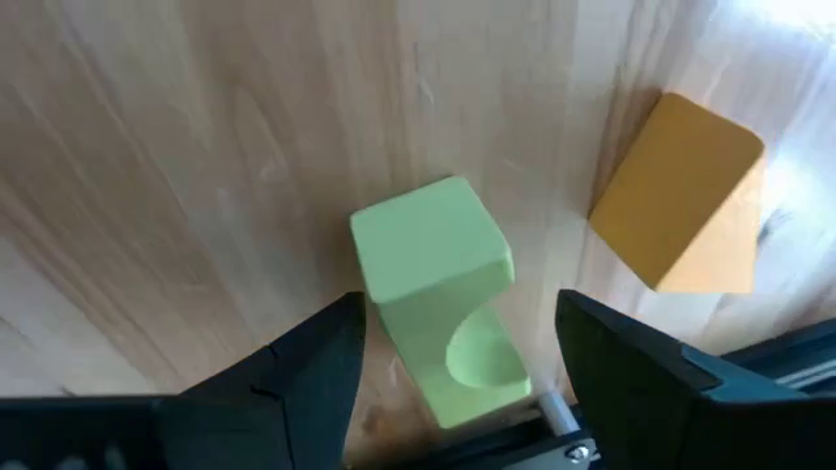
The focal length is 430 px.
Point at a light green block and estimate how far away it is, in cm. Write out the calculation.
Position in the image: (434, 266)
Endpoints: (385, 327), (514, 275)
Span in pixels = √((514 - 385)² + (327 - 275)²) = 139 px
Physical span ≈ 2.7 cm
Depth = focal length · physical span / span in pixels = 430 · 2.7 / 139 = 8.4 cm
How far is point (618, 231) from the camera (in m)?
0.11
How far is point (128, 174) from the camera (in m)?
0.08
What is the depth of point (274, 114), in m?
0.08
